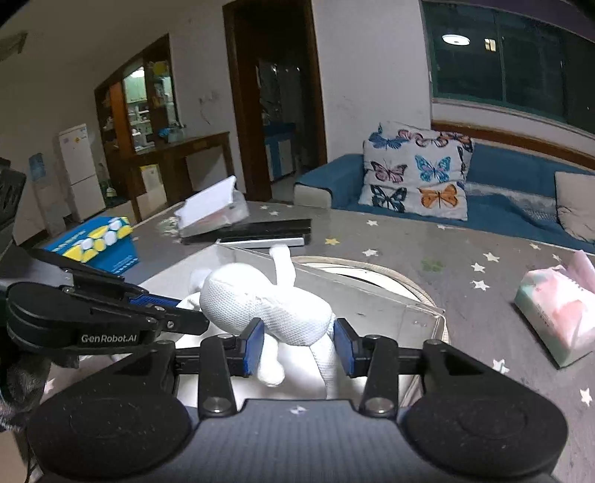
From where the picture was taken, the box at (x=409, y=308) is about 0.22 meters away.
From where the picture was taken, the spot at pixel (x=366, y=30) is about 1.42 meters away.
From where the picture was taken, the spot at pixel (x=467, y=243) is about 0.43 meters away.
